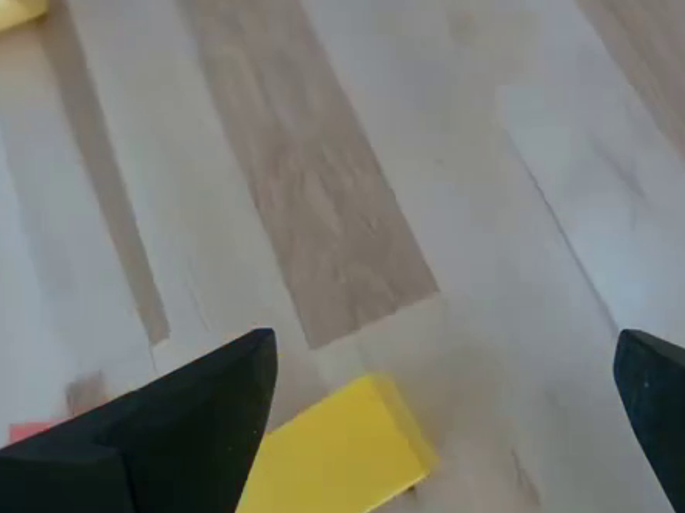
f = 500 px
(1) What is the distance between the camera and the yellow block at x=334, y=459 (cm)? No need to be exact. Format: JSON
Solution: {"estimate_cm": 14}
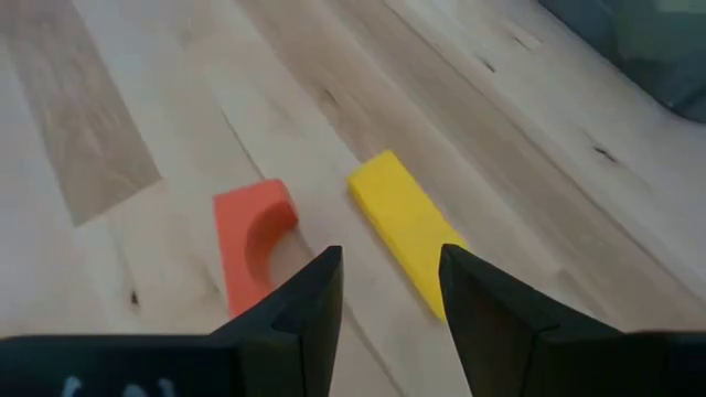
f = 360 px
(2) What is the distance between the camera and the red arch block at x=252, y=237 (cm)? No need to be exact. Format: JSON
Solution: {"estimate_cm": 14}
